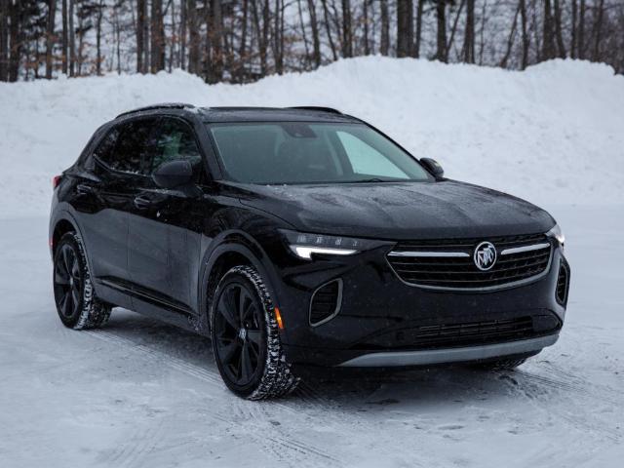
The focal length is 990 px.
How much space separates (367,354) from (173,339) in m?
2.88

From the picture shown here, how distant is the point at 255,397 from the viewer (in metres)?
5.44

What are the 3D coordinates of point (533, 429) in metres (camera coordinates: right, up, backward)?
(1.09, -0.96, -4.88)

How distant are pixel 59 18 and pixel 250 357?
175 ft

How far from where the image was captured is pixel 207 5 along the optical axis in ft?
137

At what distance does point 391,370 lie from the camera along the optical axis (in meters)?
5.07

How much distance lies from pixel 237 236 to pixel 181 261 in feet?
2.58

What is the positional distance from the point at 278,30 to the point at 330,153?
129 ft

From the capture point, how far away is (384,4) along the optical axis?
4047cm

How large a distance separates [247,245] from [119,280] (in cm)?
204

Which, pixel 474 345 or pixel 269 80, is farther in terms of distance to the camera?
pixel 269 80

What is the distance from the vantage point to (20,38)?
155 ft

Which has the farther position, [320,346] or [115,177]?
[115,177]

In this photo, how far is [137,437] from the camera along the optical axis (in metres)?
4.82

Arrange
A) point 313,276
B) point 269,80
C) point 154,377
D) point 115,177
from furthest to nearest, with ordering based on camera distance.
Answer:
point 269,80 → point 115,177 → point 154,377 → point 313,276

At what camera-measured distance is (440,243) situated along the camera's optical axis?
5004 millimetres

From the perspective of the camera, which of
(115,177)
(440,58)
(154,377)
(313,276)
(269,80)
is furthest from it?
(440,58)

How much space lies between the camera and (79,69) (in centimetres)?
4544

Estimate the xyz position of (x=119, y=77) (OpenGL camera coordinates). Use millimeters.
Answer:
(-5024, 4083, -25844)

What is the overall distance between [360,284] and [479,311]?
652 mm

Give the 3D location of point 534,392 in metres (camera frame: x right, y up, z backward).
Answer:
(1.27, -0.90, -5.66)

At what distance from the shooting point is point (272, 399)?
552 centimetres

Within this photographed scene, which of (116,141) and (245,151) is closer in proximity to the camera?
(245,151)
